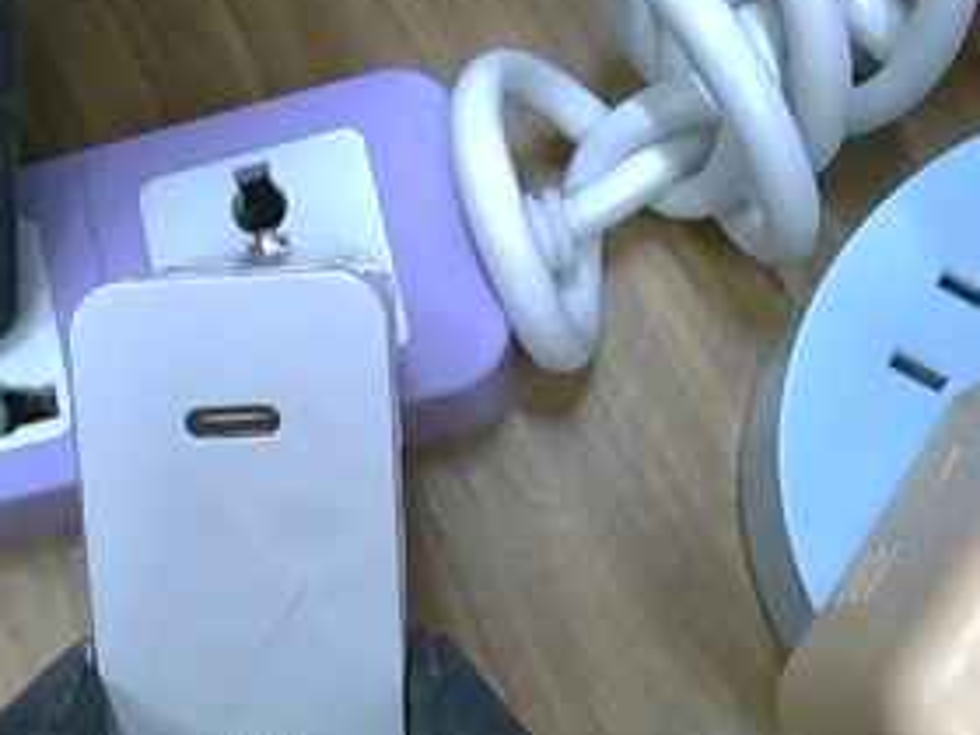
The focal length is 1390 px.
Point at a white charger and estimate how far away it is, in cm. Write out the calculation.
Location: (232, 383)
Edges: (89, 560), (404, 547)
Size in the image = sqrt((404 - 89)**2 + (560 - 547)**2) = 315 px
Real size ~ 3.0 cm
Distance from the camera = focal length * real size / size in the image = 1390 * 3.0 / 315 = 13.2 cm
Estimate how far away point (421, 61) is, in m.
0.229
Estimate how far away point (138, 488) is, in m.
0.130
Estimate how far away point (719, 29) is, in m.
0.175
